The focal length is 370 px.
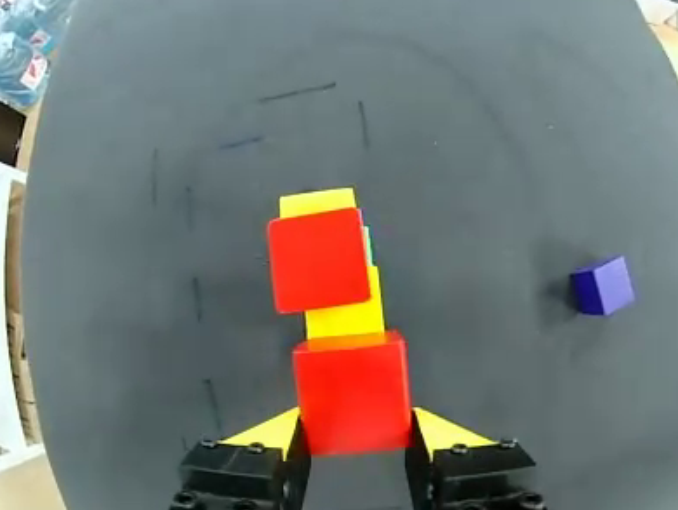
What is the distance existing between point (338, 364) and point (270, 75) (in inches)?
9.39

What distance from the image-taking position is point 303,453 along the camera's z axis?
0.09 meters

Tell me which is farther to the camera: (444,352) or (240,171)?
(240,171)

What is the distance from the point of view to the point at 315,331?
5.45 inches

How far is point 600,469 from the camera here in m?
0.19

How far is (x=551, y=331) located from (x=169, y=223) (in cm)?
27.9

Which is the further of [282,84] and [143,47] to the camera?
[143,47]

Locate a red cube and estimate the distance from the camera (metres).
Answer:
[352,394], 0.094 metres

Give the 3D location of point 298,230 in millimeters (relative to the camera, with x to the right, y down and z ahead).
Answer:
(-13, -8, 114)

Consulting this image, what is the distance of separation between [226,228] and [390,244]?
0.11m

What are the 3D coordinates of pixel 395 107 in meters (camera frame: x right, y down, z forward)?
(0.039, -0.105, 0.243)

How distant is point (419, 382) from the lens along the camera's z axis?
8.54 inches

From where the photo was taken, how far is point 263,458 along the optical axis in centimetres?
7.0

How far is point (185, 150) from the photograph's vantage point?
255 mm

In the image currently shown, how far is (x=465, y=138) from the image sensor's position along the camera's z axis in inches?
9.25

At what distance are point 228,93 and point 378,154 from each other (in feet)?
0.42

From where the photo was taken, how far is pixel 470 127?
0.773 feet
